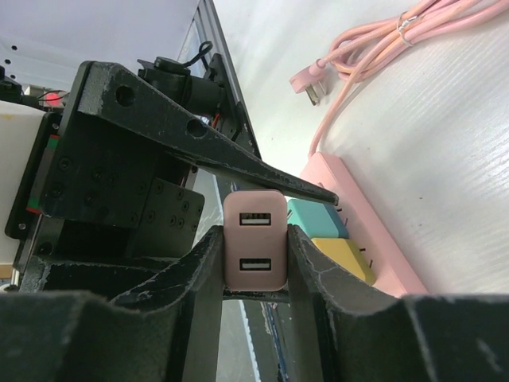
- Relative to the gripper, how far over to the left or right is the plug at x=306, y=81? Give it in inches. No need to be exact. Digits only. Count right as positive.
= +2
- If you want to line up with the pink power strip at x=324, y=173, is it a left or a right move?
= right
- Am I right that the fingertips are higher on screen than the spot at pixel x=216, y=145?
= no
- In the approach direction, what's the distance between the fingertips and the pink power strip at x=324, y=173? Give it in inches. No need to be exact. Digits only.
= 5
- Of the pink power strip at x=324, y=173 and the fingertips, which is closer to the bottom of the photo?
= the fingertips
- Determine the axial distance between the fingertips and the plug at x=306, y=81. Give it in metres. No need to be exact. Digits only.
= 0.23
